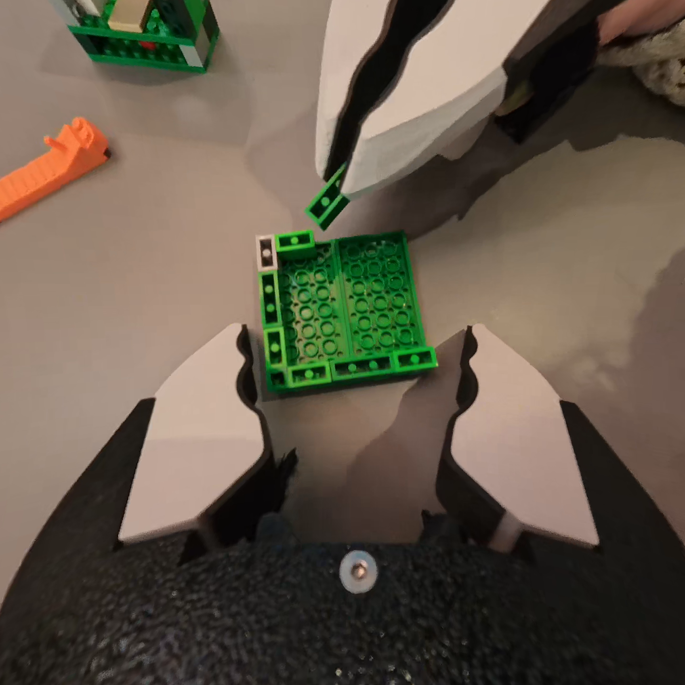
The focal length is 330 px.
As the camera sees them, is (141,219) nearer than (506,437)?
No

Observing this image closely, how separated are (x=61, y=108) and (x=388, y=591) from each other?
0.845ft

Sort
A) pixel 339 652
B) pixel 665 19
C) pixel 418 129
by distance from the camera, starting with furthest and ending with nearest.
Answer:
pixel 665 19
pixel 418 129
pixel 339 652

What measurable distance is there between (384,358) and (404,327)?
1.9 centimetres

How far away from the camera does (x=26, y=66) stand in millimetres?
185

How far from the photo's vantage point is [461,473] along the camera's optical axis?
6.7 centimetres

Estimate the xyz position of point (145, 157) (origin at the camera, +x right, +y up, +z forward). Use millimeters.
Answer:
(-99, 93, 169)

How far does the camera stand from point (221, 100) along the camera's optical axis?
17.6 centimetres

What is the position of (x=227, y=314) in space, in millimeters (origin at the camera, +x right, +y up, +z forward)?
(-51, 12, 148)

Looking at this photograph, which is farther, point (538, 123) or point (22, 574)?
point (538, 123)

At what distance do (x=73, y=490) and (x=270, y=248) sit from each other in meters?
0.107

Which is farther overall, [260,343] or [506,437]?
[260,343]

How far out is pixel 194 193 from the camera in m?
0.163

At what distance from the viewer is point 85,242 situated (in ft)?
0.522

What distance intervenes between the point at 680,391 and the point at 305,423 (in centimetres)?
15.9

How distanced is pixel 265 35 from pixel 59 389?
0.211 metres

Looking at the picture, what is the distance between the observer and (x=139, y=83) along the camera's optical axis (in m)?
0.180

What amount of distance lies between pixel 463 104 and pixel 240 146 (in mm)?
121

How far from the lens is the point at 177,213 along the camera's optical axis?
161 mm

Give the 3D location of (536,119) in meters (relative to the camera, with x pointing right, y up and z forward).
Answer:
(0.073, 0.083, 0.119)

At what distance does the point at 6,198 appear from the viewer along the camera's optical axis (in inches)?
6.27

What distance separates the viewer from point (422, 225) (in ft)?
0.507

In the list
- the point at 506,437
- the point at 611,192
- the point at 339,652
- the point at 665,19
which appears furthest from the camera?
the point at 611,192
